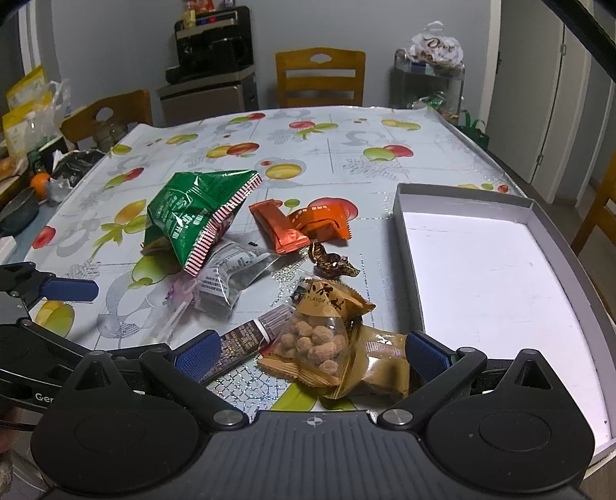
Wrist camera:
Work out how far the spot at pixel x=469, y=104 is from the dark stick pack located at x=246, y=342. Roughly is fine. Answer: around 180 centimeters
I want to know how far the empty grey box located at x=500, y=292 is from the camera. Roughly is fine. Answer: around 23 centimeters
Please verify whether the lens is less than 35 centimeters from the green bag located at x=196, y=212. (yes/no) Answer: yes
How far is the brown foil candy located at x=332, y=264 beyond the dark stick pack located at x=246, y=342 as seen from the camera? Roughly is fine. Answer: around 6 centimeters
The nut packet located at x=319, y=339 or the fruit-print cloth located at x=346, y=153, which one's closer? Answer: the nut packet
